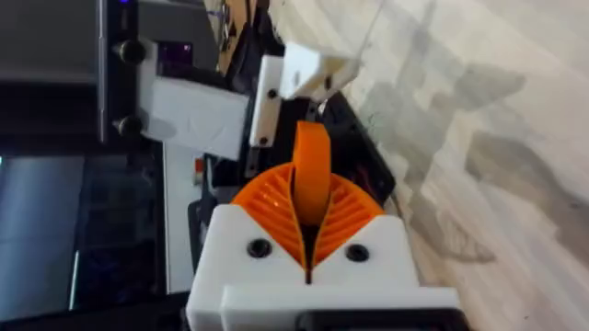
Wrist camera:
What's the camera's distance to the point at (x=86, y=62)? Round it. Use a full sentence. Looking through the camera, the point at (x=86, y=62) is about 272 cm away.
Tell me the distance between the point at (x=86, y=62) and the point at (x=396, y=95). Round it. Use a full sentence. The point at (x=396, y=95) lies at a distance from the point at (x=86, y=62) of about 304 cm.
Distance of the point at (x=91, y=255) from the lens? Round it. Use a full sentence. The estimated depth of the point at (x=91, y=255) from the camera is 407 cm.
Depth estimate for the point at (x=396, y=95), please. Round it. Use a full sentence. Along the camera's viewing axis, the point at (x=396, y=95) is 40 cm out.
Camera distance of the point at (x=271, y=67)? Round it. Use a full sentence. By my estimate, the point at (x=271, y=67) is 25 cm from the camera.
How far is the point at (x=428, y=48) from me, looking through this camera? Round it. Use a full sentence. The z-distance from the camera to the point at (x=428, y=48) is 35 cm.
